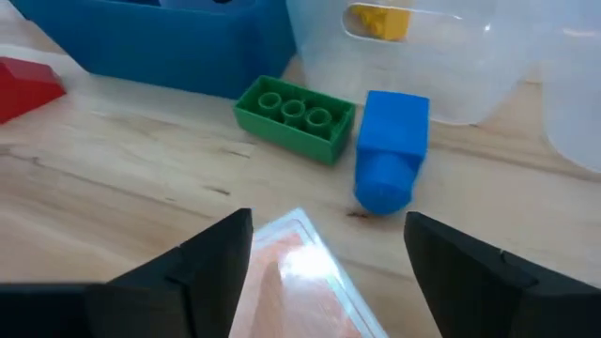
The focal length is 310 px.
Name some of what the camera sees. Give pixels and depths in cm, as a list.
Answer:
- blue brick (390, 155): 14.1 cm
- red brick (27, 85): 21.8 cm
- green brick (293, 116): 17.1 cm

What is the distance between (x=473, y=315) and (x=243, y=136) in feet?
0.513

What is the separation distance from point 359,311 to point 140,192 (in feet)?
0.449

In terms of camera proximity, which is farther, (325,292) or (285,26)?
(285,26)

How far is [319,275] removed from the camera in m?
0.140

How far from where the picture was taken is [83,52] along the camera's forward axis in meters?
0.221

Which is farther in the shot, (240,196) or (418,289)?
(240,196)

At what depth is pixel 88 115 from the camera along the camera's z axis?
0.721ft

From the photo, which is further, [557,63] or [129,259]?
[557,63]

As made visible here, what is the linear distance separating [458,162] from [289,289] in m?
0.115

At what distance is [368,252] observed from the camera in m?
0.148

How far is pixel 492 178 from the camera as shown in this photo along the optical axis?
16.4cm

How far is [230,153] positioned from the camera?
189 millimetres

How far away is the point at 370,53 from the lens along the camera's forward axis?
0.224 metres

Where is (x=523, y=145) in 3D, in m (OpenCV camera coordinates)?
(0.128, -0.014, 0.173)

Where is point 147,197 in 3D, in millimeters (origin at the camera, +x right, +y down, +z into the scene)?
(-88, 16, 176)

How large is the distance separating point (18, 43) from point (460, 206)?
393mm

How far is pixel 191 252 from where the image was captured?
0.236 ft
